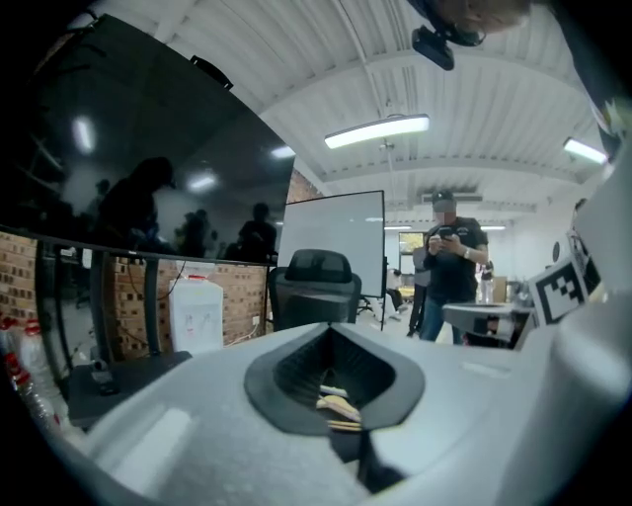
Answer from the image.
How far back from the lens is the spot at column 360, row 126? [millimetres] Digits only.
1186
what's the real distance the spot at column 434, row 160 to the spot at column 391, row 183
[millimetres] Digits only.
919
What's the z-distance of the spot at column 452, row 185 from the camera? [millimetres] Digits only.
2275
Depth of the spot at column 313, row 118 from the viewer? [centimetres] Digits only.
145.2
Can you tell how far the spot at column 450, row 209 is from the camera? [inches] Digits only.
31.5
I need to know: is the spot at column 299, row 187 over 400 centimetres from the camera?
No
